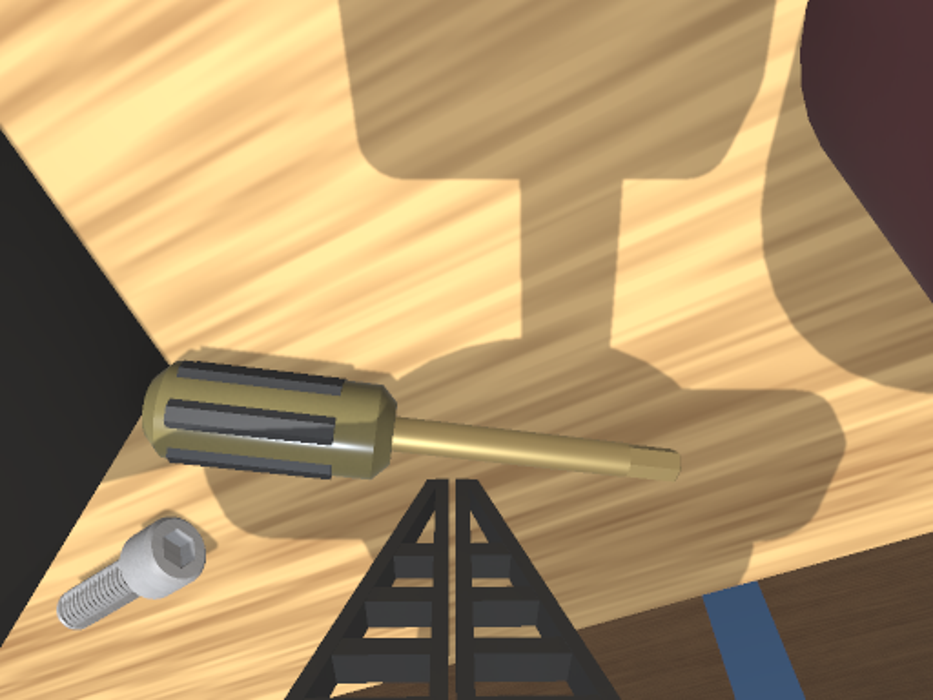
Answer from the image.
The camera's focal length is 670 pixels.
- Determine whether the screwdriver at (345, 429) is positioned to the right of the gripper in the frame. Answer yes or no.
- no
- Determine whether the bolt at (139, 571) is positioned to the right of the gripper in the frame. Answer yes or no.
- no
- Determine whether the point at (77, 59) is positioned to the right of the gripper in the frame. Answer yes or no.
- no
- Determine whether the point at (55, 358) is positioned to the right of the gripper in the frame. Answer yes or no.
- no
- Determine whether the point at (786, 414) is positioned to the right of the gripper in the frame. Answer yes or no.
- yes
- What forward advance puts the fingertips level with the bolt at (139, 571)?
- approximately 0.022 metres
